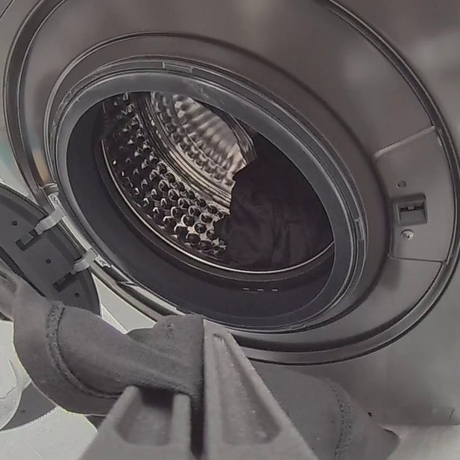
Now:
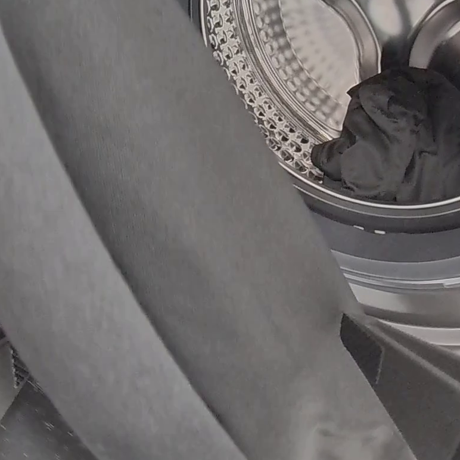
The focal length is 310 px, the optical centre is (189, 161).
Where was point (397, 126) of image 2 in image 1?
[262, 210]
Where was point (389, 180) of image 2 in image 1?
[263, 250]
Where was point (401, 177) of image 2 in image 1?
[271, 246]
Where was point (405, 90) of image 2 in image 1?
[269, 177]
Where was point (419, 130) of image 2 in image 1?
[282, 208]
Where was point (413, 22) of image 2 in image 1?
hidden
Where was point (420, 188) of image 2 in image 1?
[289, 250]
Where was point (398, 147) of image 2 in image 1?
[265, 226]
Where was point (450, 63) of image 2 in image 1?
hidden
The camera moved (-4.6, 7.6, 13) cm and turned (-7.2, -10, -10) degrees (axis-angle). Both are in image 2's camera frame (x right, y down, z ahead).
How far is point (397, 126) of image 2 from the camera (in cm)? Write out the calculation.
In image 1: (262, 210)
Lens distortion: too large to triangulate
Depth by eye ≈ 28.4 cm
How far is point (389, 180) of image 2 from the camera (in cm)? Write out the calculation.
In image 1: (263, 250)
Lens distortion: too large to triangulate
Depth by eye ≈ 27.9 cm
